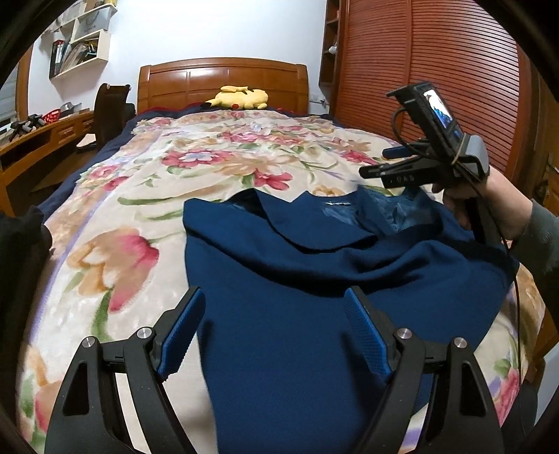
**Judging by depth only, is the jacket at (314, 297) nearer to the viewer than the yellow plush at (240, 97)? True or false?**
True.

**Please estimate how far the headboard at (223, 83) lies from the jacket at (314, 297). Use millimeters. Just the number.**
1752

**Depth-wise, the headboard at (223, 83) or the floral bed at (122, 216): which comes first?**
floral bed

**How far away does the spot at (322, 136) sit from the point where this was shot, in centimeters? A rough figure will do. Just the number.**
92

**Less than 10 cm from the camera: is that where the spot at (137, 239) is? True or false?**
False.

